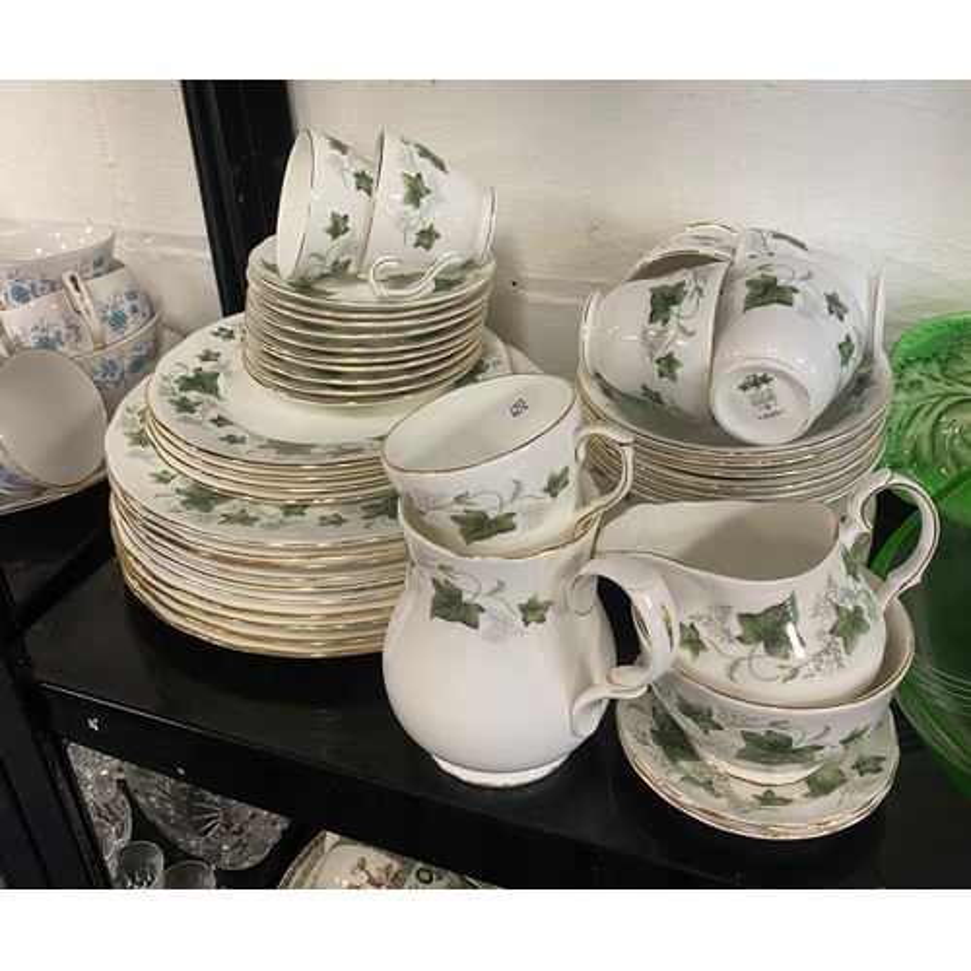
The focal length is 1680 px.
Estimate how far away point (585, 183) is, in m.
1.072
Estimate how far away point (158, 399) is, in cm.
101.5
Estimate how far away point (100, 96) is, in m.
1.191
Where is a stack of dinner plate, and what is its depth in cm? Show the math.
Pixel: (261, 502)
Opposite edges: (125, 401), (393, 606)
Size in pixels = √((393 − 125)² + (606 − 401)²) = 337 px
True size ≈ 19.2 cm
Depth = focal length × true size / size in pixels = 1680 × 19.2 / 337 = 95.7 cm
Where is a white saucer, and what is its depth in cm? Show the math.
Pixel: (748, 799)
Opposite edges: (628, 760), (882, 799)
Size in pixels = √((882 − 628)² + (799 − 760)²) = 257 px
True size ≈ 12.9 cm
Depth = focal length × true size / size in pixels = 1680 × 12.9 / 257 = 84.3 cm
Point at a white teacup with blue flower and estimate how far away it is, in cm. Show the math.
Pixel: (109, 301)
Opposite edges: (63, 278), (148, 319)
Size in pixels = √((148 − 63)² + (319 − 278)²) = 94 px
True size ≈ 6.5 cm
Depth = focal length × true size / size in pixels = 1680 × 6.5 / 94 = 116.2 cm
